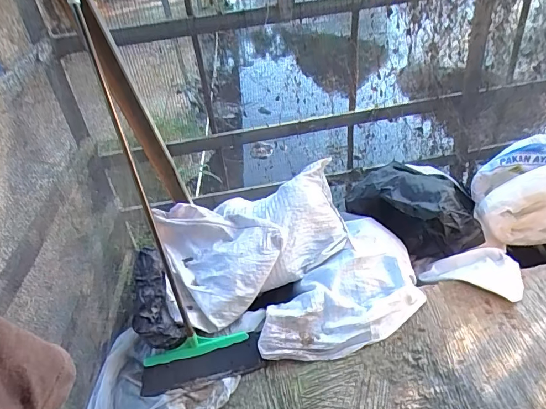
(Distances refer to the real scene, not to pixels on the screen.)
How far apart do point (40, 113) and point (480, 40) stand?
2.005 m

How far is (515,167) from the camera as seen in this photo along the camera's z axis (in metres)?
1.651

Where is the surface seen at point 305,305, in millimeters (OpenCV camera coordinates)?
(108, 338, 1372)

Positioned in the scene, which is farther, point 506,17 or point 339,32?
point 506,17

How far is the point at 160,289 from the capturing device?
1400mm

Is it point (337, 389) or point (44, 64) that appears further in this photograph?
point (44, 64)

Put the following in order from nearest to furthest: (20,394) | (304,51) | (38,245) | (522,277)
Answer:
1. (20,394)
2. (38,245)
3. (522,277)
4. (304,51)

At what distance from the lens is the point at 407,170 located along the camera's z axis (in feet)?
5.789

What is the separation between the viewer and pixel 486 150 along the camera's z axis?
2.379m

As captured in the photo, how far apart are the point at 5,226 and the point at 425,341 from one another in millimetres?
1196

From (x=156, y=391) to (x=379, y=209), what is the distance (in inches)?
43.02

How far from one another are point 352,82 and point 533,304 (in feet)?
4.187

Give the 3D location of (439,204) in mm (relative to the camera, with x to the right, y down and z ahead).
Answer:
(633, -1, 1568)

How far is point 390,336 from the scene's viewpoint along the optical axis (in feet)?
4.396

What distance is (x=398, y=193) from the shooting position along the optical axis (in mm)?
1683

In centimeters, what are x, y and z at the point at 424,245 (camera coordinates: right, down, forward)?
(61.6, 16.5, 167.1)

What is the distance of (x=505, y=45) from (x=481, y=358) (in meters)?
1.646

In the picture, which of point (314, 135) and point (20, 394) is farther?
point (314, 135)

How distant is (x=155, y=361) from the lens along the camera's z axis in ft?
4.530

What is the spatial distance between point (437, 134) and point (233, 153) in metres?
1.167

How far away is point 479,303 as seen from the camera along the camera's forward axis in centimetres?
139.7

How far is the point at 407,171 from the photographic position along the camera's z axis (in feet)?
5.771

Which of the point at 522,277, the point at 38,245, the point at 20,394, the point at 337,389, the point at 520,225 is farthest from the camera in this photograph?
the point at 520,225
